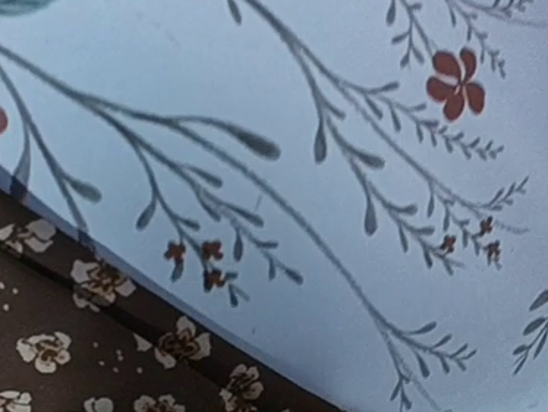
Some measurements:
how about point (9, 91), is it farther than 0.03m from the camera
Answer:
yep
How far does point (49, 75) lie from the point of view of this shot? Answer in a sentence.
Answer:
The depth is 0.072m.
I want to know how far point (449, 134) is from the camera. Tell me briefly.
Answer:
0.094m, roughly.
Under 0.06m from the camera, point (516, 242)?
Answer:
nope
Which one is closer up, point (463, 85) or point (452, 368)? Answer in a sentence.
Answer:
I'd say point (463, 85).
